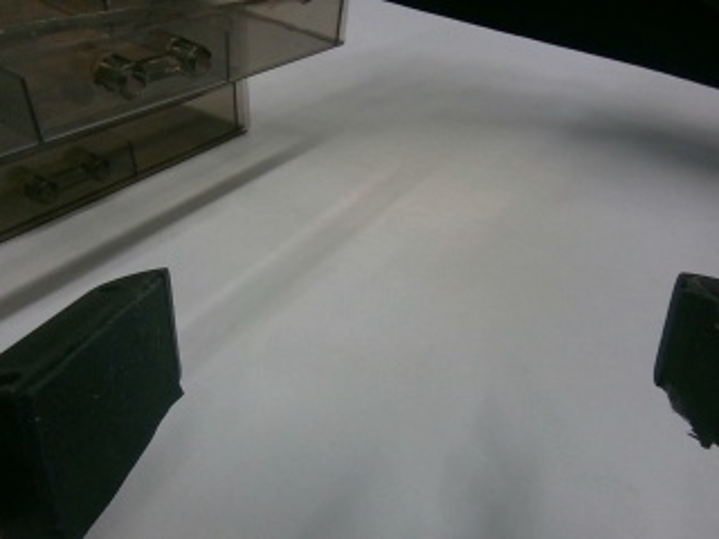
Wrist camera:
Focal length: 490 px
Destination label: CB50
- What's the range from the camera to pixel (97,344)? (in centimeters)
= 7
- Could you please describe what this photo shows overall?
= A pale, smooth surface fills most of the view, with two dark gripper fingers reaching in from the left and right edges. At the upper left are two smoky, see-through drawers with clear handles, and the upper one sticks out further than the lower one. The top right corner is black.
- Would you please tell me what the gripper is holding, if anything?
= Nothing; it's empty.
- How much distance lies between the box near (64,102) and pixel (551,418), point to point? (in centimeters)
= 18
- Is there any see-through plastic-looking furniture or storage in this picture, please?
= Yes, there is a see-through storage unit in the picture.
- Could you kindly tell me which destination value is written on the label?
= The destination on the label is CB50.
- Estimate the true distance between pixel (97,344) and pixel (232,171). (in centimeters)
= 21
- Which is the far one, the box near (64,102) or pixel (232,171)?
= pixel (232,171)
